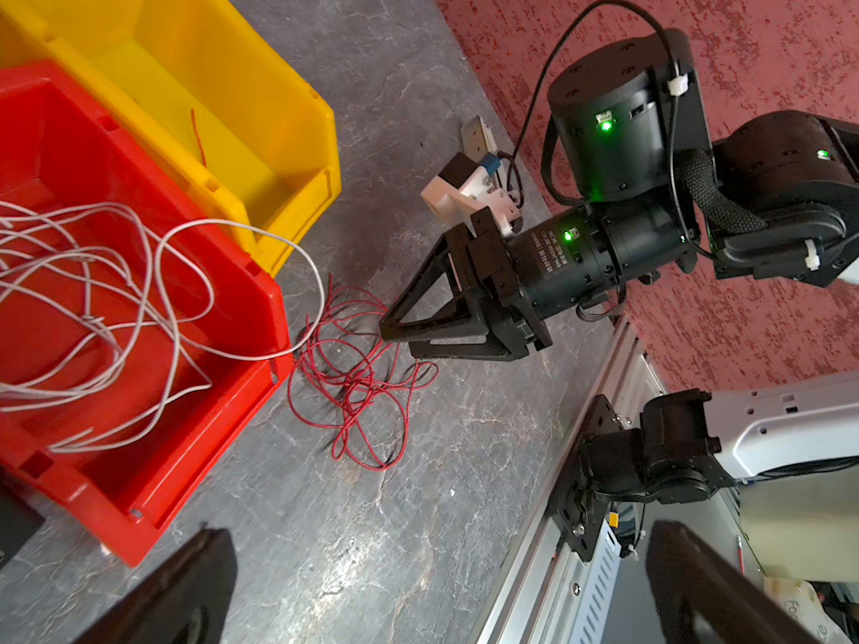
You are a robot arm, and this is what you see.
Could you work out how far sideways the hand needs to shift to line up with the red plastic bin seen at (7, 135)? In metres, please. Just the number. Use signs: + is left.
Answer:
+0.199
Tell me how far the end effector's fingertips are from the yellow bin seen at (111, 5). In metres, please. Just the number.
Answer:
0.342
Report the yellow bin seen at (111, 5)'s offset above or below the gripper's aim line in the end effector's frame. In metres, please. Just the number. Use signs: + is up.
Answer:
+0.117
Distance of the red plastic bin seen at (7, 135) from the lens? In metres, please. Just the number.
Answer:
0.200
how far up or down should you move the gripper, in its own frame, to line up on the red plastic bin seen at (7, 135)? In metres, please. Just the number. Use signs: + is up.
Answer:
+0.060
